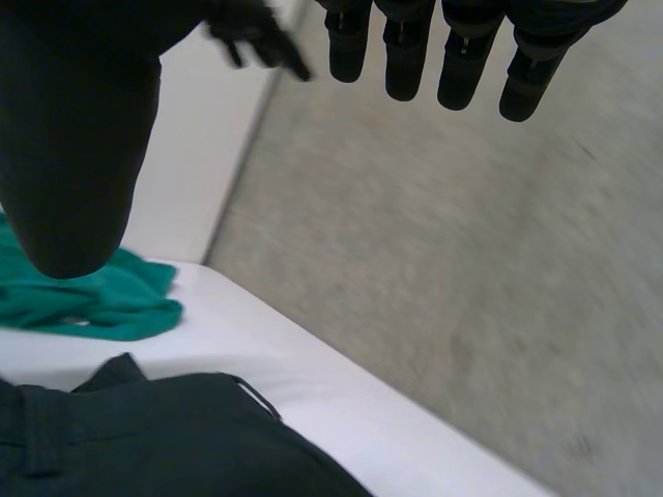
depth of the point at (406, 227)
(A) 33.0 cm (B) 16.0 cm (C) 67.9 cm (D) 140.1 cm
Answer: C
Who is nearer to the camera, the point at (241, 268) or the point at (592, 195)?
(A) the point at (592, 195) (B) the point at (241, 268)
Answer: A
Range to the point at (545, 152)?
(A) 57.3 cm (B) 37.3 cm
Answer: A
The point at (193, 236) is how far from the camera?
(A) 158.3 cm (B) 89.5 cm (C) 50.6 cm (D) 28.6 cm
Answer: B
dist the point at (94, 320) to the point at (137, 241)?
(A) 73.1 cm (B) 19.5 cm (C) 10.1 cm (D) 37.8 cm
Answer: D
Give me the direct distance from the point at (193, 236) to the point at (241, 268).
(A) 12.9 cm (B) 7.2 cm
Answer: A
